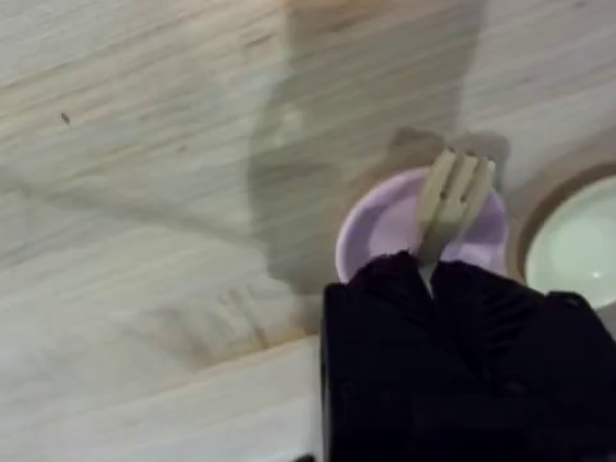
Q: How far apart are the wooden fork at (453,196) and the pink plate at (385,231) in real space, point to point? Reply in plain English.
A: They're about 33 mm apart.
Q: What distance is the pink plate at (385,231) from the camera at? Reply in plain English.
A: It's 208 mm away.
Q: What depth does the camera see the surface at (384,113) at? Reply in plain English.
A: Somewhere near 186 mm.
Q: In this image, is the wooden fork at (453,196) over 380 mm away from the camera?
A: No.
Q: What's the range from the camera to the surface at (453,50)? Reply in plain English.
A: The surface at (453,50) sits about 176 mm away.
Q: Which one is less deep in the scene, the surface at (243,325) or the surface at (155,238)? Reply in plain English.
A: The surface at (155,238), by the look of it.
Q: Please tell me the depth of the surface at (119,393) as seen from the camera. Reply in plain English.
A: It's about 248 mm away.
